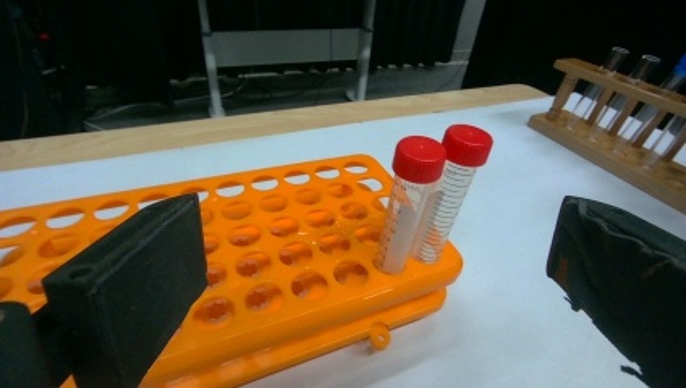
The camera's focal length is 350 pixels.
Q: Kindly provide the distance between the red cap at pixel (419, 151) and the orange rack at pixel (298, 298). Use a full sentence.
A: The actual distance between the red cap at pixel (419, 151) and the orange rack at pixel (298, 298) is close to 9 cm.
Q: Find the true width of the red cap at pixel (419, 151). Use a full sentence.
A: The estimated width of the red cap at pixel (419, 151) is 2 cm.
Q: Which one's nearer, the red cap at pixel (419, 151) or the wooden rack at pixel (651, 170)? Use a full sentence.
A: The nearer to the camera, of the red cap at pixel (419, 151) and the wooden rack at pixel (651, 170), is the red cap.
